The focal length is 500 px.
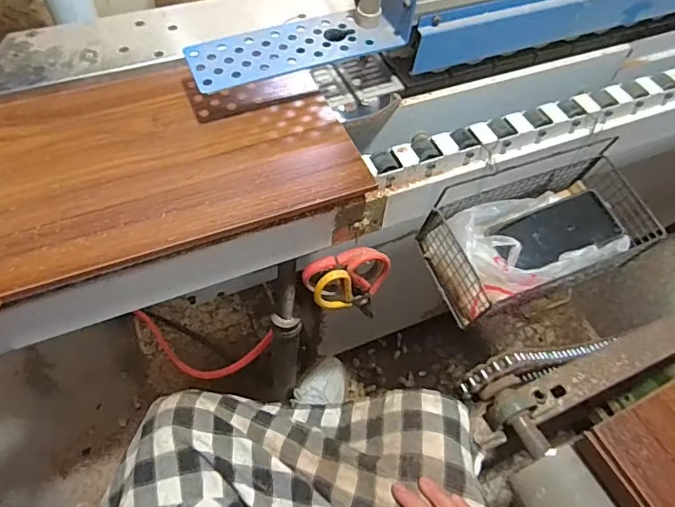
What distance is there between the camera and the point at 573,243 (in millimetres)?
660

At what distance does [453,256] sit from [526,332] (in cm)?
100.8

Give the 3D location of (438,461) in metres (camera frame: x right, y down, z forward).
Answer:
(0.105, 0.217, 0.544)

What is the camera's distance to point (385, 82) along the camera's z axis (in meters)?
0.602

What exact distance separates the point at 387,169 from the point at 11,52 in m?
0.441

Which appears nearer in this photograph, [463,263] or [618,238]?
[463,263]

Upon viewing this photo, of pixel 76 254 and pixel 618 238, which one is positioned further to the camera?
pixel 618 238

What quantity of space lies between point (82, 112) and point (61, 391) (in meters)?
1.003

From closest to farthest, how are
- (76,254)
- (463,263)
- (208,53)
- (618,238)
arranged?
(76,254), (208,53), (463,263), (618,238)

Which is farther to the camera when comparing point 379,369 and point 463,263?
point 379,369

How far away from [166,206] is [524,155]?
0.414 meters

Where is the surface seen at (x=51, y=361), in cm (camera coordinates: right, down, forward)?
(-73.9, 27.7, 128.9)

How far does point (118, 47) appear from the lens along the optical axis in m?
0.569

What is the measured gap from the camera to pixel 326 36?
54.3cm

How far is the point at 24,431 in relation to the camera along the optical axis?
123.9 centimetres

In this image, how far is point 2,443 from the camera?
1222 millimetres

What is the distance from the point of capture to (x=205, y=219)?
18.15 inches

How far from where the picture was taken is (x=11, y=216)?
1.456 ft

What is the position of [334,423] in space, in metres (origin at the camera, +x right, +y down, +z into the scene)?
(-0.004, 0.214, 0.651)

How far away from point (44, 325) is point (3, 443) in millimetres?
988

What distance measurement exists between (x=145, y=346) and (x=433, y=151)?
1.069 meters

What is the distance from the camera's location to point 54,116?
1.692 ft

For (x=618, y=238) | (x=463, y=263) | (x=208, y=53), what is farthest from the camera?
(x=618, y=238)
